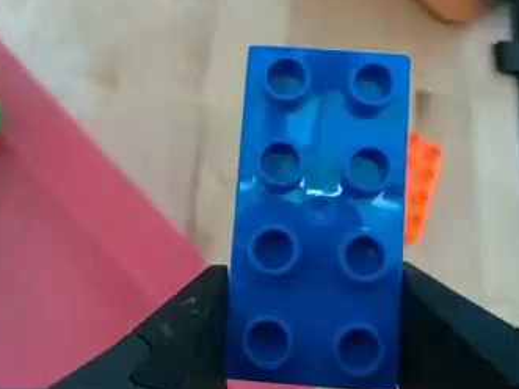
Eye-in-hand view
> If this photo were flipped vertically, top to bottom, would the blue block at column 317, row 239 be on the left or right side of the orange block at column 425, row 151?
left
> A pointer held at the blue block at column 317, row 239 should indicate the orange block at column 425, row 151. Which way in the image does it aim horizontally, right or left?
right
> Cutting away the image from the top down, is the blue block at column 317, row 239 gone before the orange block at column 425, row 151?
no
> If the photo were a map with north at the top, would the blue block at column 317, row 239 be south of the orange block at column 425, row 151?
yes
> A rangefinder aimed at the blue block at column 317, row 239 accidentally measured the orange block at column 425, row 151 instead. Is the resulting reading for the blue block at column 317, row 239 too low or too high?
too high
